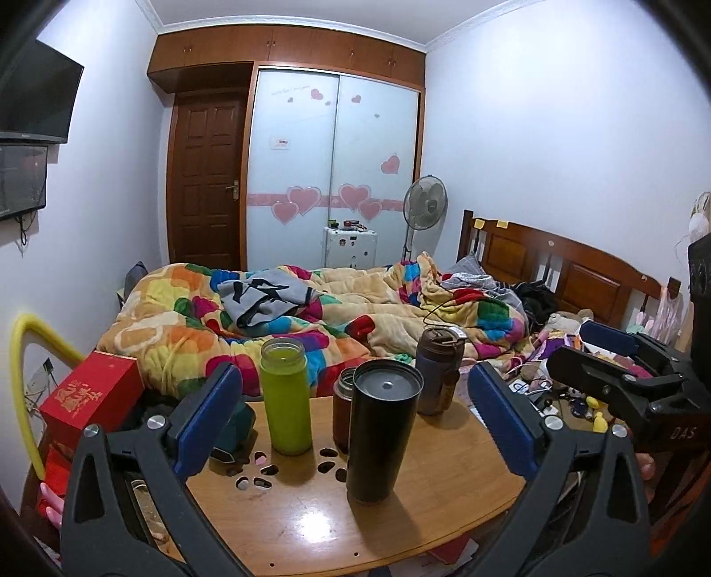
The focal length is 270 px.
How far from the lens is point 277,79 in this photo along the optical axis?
5.635ft

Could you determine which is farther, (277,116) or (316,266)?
(316,266)

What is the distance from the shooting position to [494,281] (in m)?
1.020

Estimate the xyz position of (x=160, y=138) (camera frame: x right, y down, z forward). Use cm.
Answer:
(-201.3, -152.5, 195.4)

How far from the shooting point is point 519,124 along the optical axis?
120.1 centimetres

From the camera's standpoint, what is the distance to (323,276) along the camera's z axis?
1.374m

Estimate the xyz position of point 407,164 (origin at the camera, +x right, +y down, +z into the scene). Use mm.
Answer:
(472, -1127, 2298)

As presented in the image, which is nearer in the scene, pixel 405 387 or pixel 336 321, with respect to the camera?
pixel 405 387

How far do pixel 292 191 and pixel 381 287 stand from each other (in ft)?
4.490

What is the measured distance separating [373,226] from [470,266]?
105.2 centimetres

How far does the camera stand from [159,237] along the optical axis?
233.5cm

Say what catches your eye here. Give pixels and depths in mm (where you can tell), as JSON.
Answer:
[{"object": "green bottle", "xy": [286, 394], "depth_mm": 312}, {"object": "colourful quilt", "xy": [355, 310], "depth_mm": 963}, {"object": "round wooden table", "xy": [444, 493], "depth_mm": 288}, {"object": "tall black cup", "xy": [380, 428], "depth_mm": 217}, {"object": "red box", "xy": [90, 394]}, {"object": "small brown flask", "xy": [344, 410]}]

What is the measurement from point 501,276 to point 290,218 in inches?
66.04

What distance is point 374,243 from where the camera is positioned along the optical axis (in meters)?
1.998

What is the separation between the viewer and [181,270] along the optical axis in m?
1.015

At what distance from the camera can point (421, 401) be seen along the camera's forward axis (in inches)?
17.60

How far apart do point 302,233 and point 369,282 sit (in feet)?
4.024

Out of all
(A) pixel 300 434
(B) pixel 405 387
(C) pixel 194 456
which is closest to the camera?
(C) pixel 194 456
